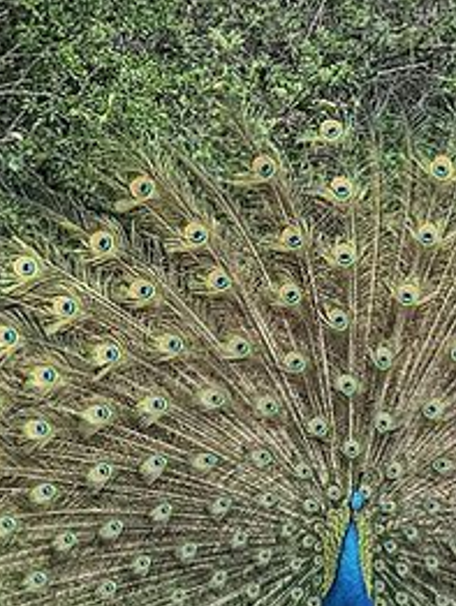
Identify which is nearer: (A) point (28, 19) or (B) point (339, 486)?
(B) point (339, 486)

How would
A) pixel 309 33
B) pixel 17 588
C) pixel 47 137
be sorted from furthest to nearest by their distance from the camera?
pixel 309 33
pixel 47 137
pixel 17 588

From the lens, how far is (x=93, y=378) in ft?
27.7

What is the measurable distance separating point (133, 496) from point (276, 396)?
0.68 metres

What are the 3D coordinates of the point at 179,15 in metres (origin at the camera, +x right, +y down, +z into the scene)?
(-0.27, -1.60, 12.31)

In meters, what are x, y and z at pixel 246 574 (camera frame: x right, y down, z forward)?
(0.07, 1.05, 8.37)

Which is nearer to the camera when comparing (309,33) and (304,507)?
(304,507)

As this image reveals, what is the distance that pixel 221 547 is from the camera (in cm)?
834

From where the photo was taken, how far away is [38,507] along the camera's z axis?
27.3ft

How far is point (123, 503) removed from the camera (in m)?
8.37

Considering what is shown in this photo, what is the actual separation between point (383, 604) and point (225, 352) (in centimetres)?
116

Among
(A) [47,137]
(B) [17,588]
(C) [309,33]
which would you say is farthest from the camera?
(C) [309,33]

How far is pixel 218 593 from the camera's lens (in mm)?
8339

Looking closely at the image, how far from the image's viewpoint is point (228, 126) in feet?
33.2

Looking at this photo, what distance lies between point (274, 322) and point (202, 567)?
3.37 feet

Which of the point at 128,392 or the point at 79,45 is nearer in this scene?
the point at 128,392

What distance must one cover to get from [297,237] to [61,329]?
1.01 metres

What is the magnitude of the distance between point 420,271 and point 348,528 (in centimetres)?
112

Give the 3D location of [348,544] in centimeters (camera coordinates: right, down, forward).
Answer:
(45, 91, 812)

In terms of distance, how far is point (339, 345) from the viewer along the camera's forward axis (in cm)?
858

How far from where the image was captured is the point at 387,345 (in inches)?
335

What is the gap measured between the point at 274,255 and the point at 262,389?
59cm

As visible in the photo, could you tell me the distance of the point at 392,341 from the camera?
850 centimetres
